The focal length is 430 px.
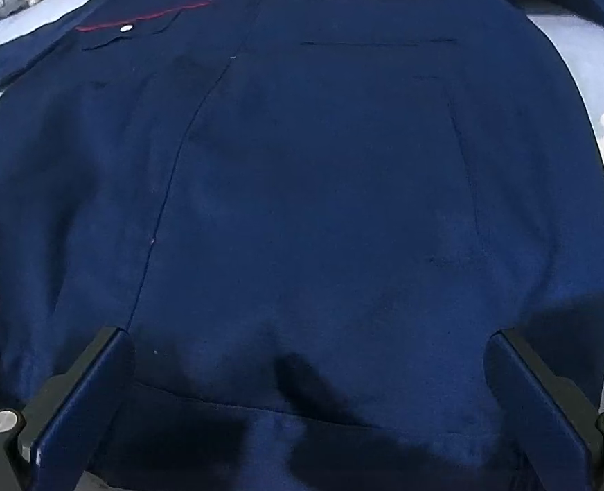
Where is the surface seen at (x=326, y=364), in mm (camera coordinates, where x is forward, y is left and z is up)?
(175, -10, -50)

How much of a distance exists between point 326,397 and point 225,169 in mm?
143

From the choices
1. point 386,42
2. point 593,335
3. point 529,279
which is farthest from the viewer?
point 386,42

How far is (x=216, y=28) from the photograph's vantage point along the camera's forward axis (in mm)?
345

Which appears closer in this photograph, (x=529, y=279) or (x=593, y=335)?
(x=593, y=335)

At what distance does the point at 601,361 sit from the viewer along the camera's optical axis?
0.14 meters

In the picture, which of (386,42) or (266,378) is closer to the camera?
(266,378)

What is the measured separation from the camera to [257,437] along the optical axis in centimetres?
16.6

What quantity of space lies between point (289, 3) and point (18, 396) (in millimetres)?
376

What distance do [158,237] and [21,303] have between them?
0.11m

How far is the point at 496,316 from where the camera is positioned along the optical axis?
0.17m

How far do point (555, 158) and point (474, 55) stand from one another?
0.339ft

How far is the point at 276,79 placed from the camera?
0.28 metres

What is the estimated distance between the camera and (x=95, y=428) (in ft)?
0.27

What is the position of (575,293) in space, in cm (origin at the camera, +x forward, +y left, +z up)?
(15.3, -11.6, -2.3)

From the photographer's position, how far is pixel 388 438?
156 mm

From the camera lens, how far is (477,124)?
0.22 m

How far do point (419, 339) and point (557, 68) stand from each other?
0.20 meters

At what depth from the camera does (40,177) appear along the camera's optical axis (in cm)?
28.0

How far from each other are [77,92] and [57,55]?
111 millimetres

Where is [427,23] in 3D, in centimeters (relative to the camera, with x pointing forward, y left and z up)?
(28.1, -9.5, 16.6)

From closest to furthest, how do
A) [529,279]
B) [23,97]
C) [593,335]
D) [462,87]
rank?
1. [593,335]
2. [529,279]
3. [462,87]
4. [23,97]

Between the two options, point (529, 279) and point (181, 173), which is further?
point (181, 173)
